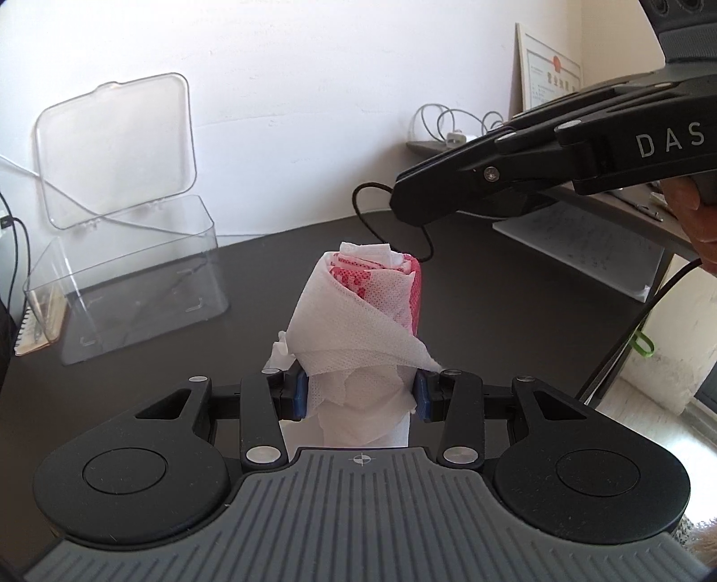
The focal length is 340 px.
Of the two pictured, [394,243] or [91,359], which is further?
[394,243]

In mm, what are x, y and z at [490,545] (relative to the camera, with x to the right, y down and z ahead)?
(20, 43, 38)

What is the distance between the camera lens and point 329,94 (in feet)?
1.667

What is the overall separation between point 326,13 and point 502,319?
54.1 centimetres

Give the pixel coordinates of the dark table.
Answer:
(179, 375)

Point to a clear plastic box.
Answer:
(126, 286)

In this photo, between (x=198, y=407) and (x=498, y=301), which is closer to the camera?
(x=198, y=407)

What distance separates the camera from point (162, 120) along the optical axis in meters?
0.383

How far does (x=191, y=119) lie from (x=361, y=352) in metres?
0.471

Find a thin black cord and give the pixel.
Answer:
(363, 215)

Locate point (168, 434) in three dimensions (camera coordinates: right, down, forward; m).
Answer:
(-0.045, 0.036, 0.061)

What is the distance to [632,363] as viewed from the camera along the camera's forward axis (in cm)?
102.7

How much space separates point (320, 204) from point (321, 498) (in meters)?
0.571

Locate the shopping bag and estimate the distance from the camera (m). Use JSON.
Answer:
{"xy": [359, 304], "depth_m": 0.109}

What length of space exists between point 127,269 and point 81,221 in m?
0.225

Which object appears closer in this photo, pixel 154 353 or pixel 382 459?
pixel 382 459

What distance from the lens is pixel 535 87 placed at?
2.449 feet

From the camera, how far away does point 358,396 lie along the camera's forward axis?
0.380ft

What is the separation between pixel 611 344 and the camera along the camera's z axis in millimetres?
311

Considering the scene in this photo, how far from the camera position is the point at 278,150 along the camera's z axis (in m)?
0.507

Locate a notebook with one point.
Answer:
[32, 331]

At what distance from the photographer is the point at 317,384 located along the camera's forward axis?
117 millimetres
